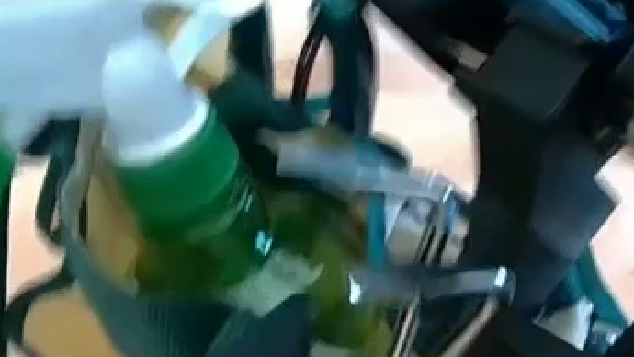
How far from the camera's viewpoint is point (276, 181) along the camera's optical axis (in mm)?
142

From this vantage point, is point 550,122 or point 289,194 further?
point 289,194

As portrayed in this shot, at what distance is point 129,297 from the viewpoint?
12.7cm

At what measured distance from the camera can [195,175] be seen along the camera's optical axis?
0.118m

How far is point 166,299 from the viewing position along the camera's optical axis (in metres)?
0.126

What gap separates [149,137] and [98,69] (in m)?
0.015

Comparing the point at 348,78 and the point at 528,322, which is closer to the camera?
the point at 528,322

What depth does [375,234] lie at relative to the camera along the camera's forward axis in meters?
0.136

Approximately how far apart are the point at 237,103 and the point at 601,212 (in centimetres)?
9.4

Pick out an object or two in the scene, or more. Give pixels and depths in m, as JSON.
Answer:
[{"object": "green spray bottle", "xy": [169, 157], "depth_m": 0.115}]

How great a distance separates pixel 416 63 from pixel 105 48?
38.3 centimetres

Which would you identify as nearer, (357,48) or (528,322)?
(528,322)

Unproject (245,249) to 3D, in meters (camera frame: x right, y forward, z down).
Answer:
(-0.015, 0.129, 0.015)

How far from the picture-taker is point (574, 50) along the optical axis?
124 millimetres

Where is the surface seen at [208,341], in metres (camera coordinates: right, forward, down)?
(-0.023, 0.124, 0.034)

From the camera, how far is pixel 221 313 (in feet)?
0.413

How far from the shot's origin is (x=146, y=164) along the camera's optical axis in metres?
0.115

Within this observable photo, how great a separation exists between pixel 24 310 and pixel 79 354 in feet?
0.063
